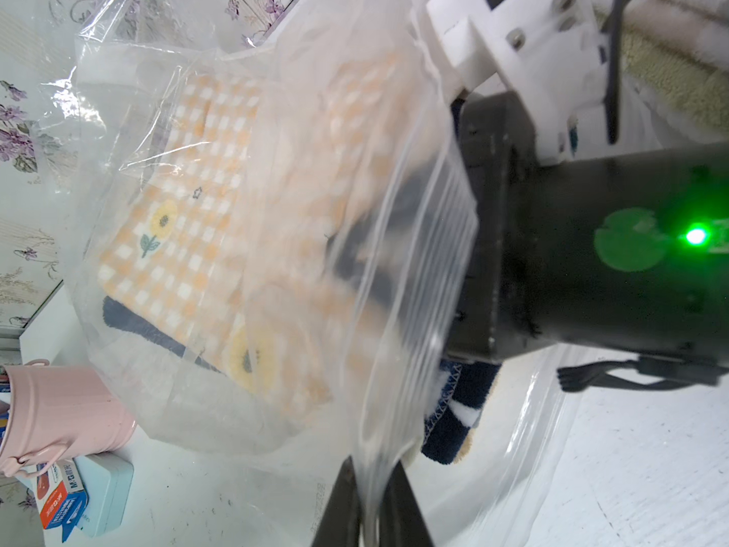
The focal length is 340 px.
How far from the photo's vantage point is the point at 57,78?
0.394 meters

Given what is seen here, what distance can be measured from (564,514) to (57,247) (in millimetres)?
688

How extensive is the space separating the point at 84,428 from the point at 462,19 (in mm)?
453

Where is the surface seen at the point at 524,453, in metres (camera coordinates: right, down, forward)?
(0.107, 0.113, 0.222)

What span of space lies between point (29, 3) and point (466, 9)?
0.454 m

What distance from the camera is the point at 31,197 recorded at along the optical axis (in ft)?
1.520

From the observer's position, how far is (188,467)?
0.347 meters

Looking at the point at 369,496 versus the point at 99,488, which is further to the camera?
the point at 99,488

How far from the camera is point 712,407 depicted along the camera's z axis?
187mm

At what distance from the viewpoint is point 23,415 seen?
30.8 cm

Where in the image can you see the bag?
(208, 418)

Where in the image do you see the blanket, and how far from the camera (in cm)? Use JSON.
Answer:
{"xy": [187, 243], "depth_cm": 28.5}

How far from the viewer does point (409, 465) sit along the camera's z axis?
25.1 cm

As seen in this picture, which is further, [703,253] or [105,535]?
[105,535]

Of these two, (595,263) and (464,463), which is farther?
(464,463)

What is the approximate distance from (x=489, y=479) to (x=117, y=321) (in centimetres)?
35.0

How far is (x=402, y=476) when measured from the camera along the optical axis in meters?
0.083

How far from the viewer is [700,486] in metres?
0.182

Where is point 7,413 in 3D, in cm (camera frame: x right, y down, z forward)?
(-31.8, 11.7, 31.1)
